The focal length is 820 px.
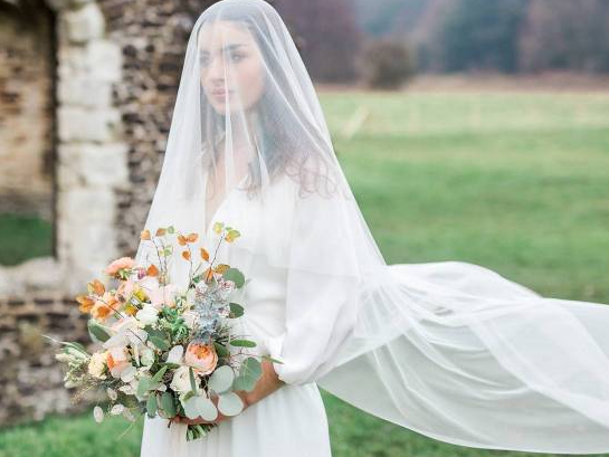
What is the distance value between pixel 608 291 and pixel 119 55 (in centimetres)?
662

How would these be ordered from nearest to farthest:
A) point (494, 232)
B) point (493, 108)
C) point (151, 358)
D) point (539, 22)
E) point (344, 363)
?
point (151, 358) < point (344, 363) < point (494, 232) < point (493, 108) < point (539, 22)

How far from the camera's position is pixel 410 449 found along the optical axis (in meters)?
5.31

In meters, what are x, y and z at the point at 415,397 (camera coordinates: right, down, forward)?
(0.38, 0.58, 2.87)

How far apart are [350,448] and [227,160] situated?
3373mm

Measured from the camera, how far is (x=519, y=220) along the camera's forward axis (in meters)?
15.6

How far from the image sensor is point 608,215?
16017 millimetres

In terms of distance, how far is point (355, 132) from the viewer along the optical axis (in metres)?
30.1

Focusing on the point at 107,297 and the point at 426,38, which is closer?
the point at 107,297

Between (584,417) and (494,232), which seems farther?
(494,232)

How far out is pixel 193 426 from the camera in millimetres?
2242

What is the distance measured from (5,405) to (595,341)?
4960 mm

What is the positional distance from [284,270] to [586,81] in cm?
3816

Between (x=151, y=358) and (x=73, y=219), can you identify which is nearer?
(x=151, y=358)

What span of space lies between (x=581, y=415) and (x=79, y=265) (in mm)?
4963

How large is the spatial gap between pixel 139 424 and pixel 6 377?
4.33 ft

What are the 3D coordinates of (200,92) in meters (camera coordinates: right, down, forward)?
(-0.31, -0.41, 2.45)

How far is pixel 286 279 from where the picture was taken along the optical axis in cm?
238

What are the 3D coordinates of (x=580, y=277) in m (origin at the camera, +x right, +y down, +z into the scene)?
(3.64, 0.65, 11.03)

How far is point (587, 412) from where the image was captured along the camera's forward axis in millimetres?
2792

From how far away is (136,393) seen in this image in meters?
2.11

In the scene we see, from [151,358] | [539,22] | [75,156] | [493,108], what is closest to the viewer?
[151,358]

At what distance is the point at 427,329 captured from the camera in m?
2.88
